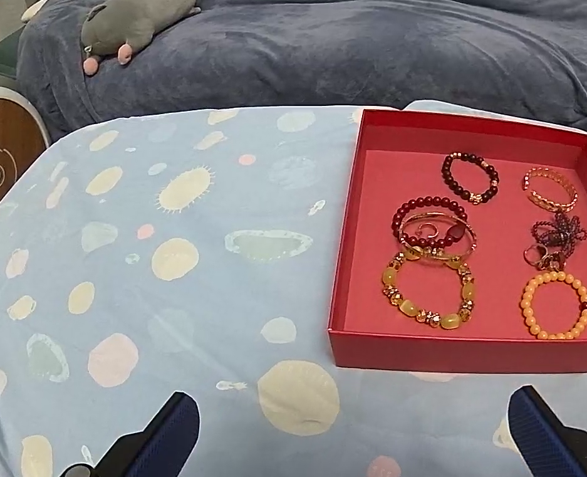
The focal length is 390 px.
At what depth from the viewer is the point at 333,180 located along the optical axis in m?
0.363

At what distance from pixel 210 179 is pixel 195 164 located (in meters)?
0.041

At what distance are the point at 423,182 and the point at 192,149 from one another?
0.874 ft

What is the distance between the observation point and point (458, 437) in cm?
19.1

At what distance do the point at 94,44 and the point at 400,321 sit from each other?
1130 millimetres

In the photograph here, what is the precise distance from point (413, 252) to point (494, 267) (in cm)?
6.6

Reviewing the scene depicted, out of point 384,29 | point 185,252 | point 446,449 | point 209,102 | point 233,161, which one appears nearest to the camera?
point 446,449

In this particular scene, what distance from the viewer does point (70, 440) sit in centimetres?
22.4

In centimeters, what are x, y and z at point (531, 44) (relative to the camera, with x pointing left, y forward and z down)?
(-52.4, 68.8, -47.1)

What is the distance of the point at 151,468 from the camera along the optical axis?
0.078 meters

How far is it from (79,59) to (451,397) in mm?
1220

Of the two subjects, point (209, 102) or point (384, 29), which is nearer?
point (384, 29)

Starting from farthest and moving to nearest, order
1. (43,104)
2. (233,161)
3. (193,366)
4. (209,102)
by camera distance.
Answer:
(43,104), (209,102), (233,161), (193,366)

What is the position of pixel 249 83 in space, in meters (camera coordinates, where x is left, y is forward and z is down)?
(0.112, 0.856, -0.364)

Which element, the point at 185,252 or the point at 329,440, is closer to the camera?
the point at 329,440

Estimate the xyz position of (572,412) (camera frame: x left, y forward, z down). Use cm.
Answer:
(-17.6, 18.0, 10.9)

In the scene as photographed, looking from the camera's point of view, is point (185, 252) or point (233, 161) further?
point (233, 161)

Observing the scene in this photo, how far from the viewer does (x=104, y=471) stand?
69mm

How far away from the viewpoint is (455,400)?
206 millimetres

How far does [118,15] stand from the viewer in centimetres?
88.5

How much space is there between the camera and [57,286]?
331mm

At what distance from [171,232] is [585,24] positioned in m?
1.220

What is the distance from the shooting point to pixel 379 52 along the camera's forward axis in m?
0.763
